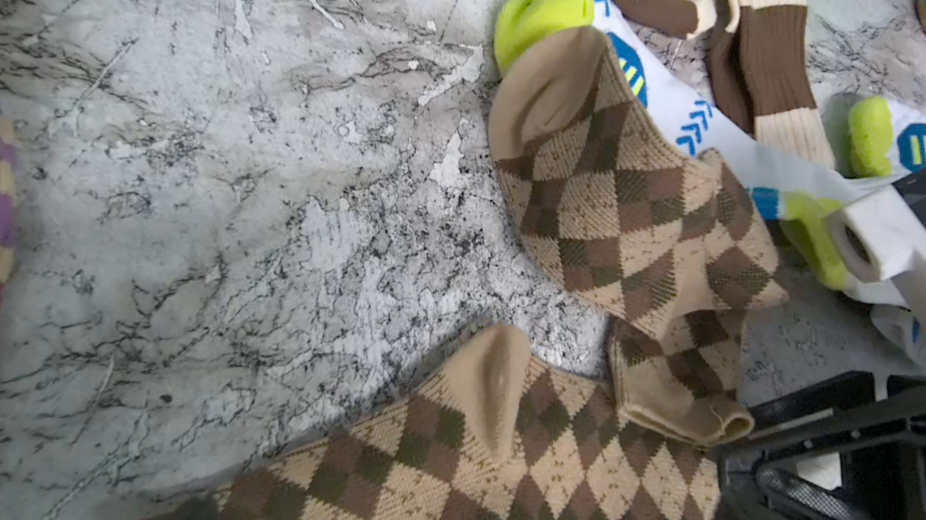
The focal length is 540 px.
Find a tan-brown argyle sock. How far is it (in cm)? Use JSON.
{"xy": [642, 227], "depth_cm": 21.0}
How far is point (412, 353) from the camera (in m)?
0.215
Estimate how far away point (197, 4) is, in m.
0.215
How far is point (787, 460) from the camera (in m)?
0.201
